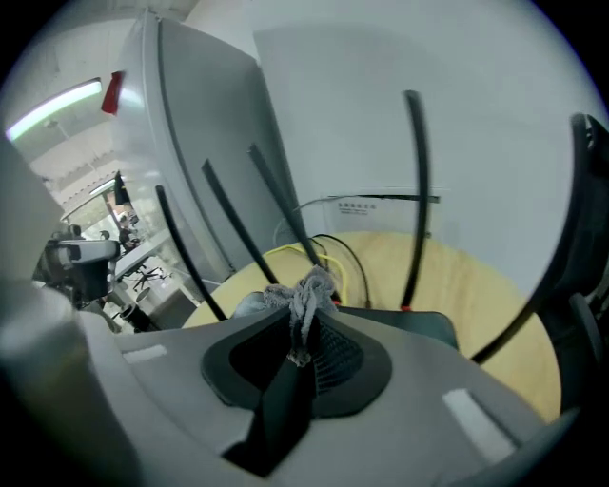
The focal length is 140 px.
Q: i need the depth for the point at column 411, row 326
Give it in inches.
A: 4.0
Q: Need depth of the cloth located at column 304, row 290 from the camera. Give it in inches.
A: 4.2
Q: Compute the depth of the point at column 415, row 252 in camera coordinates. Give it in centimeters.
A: 10.1
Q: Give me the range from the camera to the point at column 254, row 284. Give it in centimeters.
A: 26.8
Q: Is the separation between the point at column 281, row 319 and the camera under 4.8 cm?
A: Nope.
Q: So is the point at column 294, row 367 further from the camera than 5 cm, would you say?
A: Yep.
